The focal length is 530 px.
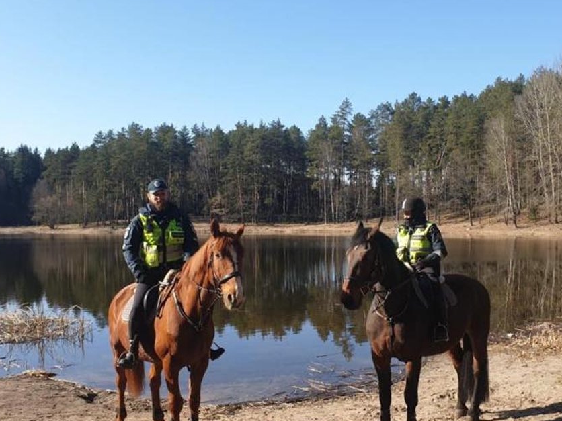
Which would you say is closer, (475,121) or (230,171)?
(475,121)

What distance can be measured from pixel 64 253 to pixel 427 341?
42.4m

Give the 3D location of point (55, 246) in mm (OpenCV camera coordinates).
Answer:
(-21470, 3436, 53066)

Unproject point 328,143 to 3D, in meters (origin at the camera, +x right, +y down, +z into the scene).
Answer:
(7.01, -9.86, 78.01)

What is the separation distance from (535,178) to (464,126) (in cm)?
1195

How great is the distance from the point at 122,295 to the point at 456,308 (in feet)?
15.2

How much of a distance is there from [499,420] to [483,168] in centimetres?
6214

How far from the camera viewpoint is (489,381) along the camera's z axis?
25.0ft

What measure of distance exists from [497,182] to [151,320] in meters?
58.3

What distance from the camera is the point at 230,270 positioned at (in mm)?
5602

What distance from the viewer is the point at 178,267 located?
23.9ft

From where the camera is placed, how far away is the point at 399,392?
9.07 m

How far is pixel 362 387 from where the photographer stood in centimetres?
1029

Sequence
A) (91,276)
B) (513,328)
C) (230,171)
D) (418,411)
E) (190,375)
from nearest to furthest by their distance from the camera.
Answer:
(190,375) → (418,411) → (513,328) → (91,276) → (230,171)

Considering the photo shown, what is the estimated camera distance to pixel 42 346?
51.2 ft

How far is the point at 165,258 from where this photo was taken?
709 cm

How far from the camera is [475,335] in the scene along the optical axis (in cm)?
726

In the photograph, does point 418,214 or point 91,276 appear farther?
point 91,276

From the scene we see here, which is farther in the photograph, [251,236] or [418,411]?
[251,236]

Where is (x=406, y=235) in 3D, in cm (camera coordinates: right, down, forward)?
(175, 35, 728)

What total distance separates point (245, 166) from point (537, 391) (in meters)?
70.7

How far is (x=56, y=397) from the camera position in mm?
10096

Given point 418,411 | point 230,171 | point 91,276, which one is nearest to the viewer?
point 418,411
